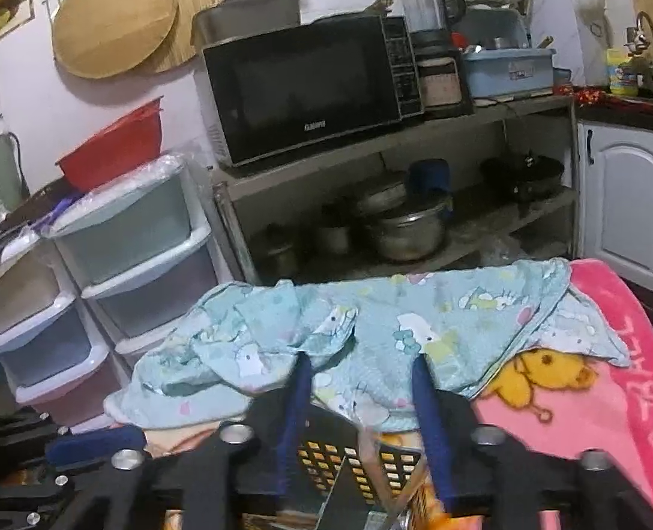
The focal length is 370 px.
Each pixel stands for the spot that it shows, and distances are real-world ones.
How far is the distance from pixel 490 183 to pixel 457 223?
0.307m

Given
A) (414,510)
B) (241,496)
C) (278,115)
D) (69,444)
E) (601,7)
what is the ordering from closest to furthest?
1. (241,496)
2. (69,444)
3. (414,510)
4. (278,115)
5. (601,7)

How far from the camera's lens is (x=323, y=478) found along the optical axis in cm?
28.5

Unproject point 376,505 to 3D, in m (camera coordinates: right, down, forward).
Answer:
(0.042, 0.222, 0.285)

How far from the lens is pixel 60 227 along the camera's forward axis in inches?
23.84

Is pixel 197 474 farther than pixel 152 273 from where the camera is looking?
No

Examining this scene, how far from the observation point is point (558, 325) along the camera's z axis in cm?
42.2

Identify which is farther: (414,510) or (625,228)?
(625,228)

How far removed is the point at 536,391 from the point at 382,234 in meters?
0.628

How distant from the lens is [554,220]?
123.7 cm

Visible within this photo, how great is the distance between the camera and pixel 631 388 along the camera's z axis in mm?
291

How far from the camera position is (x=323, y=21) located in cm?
64.4

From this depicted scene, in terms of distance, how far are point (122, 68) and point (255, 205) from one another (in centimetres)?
58.6

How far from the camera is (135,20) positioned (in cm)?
74.4

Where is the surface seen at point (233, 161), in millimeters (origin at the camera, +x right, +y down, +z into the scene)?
(-187, -205, 700)

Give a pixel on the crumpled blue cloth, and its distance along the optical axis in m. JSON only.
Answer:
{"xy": [363, 335], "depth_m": 0.473}

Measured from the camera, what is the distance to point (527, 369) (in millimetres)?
384

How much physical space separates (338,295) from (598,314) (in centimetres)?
40.4
